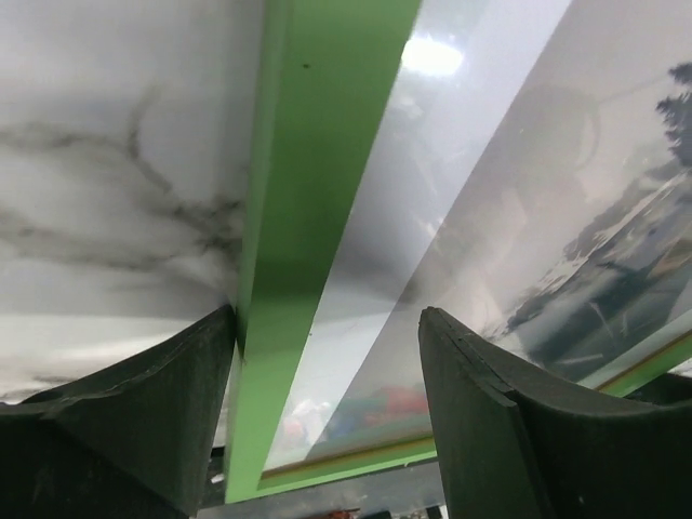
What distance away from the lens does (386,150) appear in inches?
4.30

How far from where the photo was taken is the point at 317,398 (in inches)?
8.82

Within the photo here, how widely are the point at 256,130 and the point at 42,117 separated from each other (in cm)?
4.1

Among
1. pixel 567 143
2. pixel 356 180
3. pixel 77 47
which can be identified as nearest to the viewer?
pixel 77 47

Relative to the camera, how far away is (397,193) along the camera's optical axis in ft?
0.401

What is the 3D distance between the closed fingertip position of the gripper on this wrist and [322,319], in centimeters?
1.8

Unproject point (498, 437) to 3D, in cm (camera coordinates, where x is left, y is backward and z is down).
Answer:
(-2.6, -7.3, 3.0)

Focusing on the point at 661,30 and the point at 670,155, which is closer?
the point at 661,30

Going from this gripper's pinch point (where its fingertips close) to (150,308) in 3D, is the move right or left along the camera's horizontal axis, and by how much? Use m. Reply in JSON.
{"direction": "left", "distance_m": 0.058}

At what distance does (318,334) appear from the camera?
174mm

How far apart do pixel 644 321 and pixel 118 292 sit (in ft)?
0.948

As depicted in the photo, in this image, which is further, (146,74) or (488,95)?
(488,95)

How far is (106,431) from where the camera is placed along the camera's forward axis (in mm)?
66

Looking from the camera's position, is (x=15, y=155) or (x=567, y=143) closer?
(x=15, y=155)

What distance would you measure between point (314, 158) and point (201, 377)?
6.3cm

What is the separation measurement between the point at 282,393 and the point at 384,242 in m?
0.079

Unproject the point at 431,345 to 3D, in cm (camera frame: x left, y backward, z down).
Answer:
(-2.5, -12.8, 2.4)

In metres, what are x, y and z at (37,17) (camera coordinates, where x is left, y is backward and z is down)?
(0.051, -0.069, -0.041)

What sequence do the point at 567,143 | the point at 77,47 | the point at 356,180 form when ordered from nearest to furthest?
the point at 77,47 → the point at 356,180 → the point at 567,143

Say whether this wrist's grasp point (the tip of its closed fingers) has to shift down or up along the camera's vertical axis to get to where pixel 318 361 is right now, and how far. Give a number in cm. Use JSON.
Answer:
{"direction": "down", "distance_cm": 2.5}

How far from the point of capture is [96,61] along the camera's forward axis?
0.250ft

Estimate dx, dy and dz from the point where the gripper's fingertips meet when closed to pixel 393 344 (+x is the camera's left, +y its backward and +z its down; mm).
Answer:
(-27, -50, 19)

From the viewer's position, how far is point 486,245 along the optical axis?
156mm

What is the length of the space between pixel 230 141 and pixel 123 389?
56 millimetres

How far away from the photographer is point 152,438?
0.082 m

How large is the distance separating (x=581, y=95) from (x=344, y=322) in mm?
112

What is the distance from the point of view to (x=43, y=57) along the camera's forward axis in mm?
74
